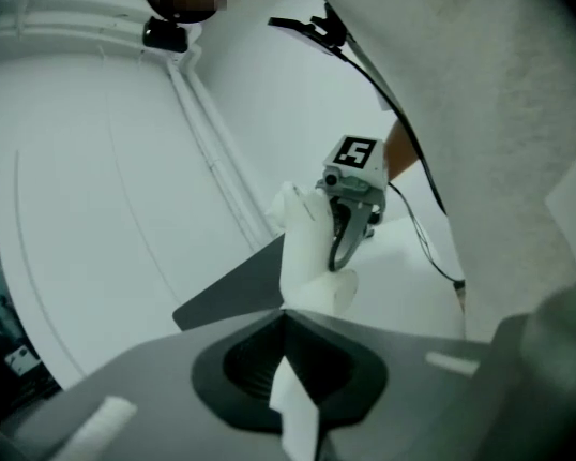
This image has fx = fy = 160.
(1) Determine whether the surface at [155, 113] is positioned farther from the camera than the surface at [378, 182].
Solution: yes
(2) Determine whether the surface at [353, 144] is positioned farther from the camera than the surface at [147, 124].
Solution: no
(3) Determine whether the surface at [247, 143] is positioned farther from the camera than the surface at [368, 300].
Solution: yes
(4) Is the surface at [165, 280] less than 86 centimetres out from the lens?
Solution: yes
(5) What is the true 3D distance from the surface at [378, 182] to the surface at [155, 113]? Round it.
Solution: about 111 centimetres
